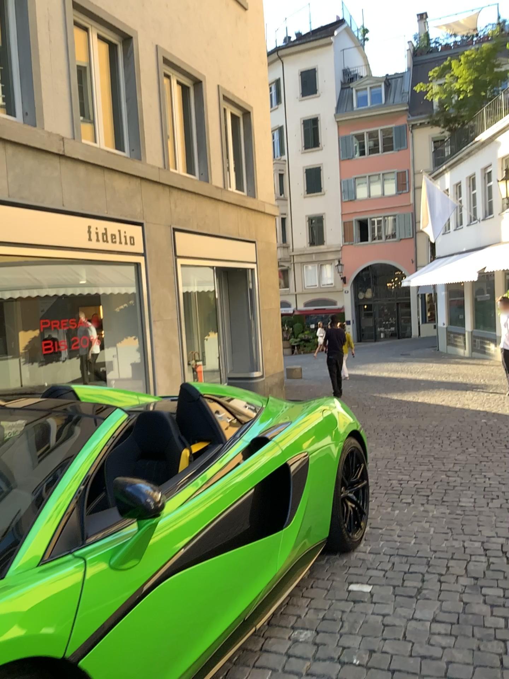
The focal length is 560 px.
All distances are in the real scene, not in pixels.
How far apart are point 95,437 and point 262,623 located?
129 cm

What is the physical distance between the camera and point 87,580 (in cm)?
153

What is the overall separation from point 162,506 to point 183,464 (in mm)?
598

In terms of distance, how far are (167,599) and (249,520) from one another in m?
0.60

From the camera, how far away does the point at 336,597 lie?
2826 mm

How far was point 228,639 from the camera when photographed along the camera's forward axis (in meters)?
2.23

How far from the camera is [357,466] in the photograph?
12.3 feet

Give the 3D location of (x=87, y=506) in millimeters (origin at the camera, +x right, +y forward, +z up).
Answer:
(-535, 1820, -562)

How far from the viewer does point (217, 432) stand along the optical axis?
2.69 m

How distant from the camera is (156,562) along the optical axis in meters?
1.76

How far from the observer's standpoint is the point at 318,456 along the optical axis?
9.71ft

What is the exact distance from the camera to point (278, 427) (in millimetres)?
2930

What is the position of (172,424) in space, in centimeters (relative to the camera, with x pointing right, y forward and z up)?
(-40, 282, -46)

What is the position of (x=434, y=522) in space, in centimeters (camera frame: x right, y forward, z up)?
(122, 381, -128)

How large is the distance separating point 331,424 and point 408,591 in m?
0.94

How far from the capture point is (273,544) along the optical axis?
2.51 metres
